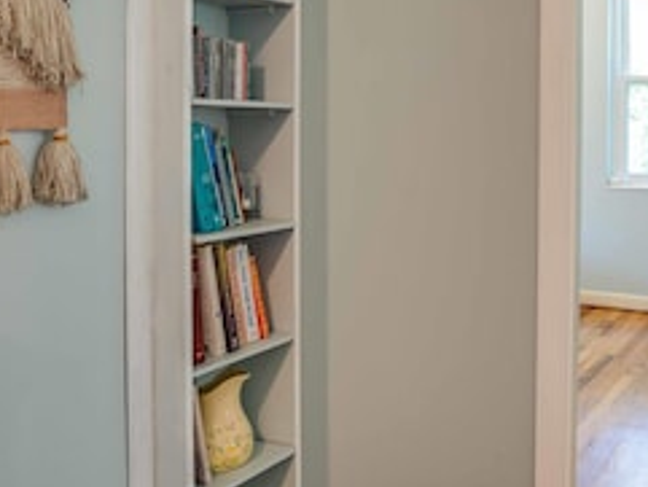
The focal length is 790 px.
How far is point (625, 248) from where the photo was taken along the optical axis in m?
4.75

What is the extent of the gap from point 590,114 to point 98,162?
3.78 meters

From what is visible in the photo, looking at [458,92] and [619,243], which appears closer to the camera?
[458,92]

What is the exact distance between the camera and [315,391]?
2.21 metres

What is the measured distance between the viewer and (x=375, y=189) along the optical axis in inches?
83.1

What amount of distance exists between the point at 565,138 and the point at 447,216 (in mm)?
377

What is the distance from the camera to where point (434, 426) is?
2.11 metres

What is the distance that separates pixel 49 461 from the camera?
1596 mm

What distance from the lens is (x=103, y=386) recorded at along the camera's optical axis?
1661 millimetres

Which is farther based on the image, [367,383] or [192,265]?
[367,383]

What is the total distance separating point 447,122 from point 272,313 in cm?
62

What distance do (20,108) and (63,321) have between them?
390mm

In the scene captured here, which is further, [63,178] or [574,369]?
[574,369]

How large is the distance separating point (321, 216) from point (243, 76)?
19.9 inches

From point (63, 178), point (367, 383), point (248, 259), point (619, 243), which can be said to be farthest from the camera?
point (619, 243)

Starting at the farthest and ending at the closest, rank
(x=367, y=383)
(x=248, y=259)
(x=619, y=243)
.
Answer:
1. (x=619, y=243)
2. (x=367, y=383)
3. (x=248, y=259)

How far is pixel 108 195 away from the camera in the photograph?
63.3 inches

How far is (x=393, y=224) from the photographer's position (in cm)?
209

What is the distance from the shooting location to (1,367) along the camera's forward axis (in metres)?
1.50

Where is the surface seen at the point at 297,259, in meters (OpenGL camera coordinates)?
(-0.05, -0.03, -1.92)

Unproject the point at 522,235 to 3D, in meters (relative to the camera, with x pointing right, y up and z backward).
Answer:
(0.49, 0.02, -1.89)

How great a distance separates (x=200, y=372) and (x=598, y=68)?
3737 millimetres

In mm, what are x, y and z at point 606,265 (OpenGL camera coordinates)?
(1786, -146, -4836)
